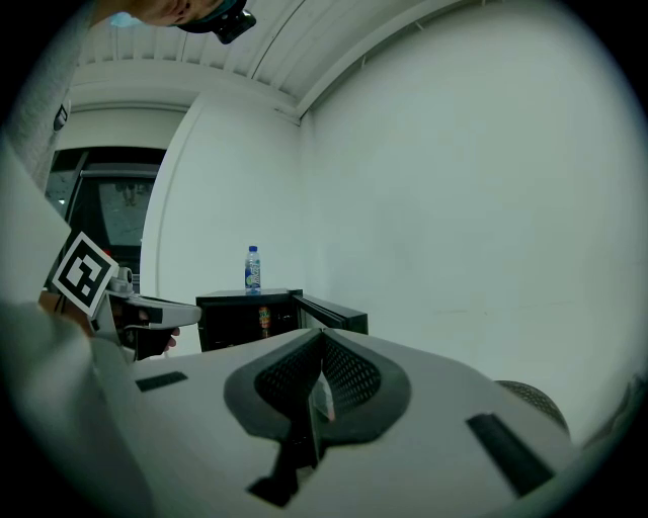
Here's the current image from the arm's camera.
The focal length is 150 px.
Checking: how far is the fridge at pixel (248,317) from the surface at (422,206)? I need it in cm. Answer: 89.3 cm
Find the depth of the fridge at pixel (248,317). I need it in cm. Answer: 62.9 cm
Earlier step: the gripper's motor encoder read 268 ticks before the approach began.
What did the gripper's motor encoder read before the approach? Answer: 268 ticks
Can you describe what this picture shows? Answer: A fisheye view past a gripper shows a white-walled room with a bottle standing on a small black cabinet-like unit whose door is open, and part of a person at the left holding a device with a square black-and-white marker.
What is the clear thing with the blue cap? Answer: It is a plastic bottle with a label.
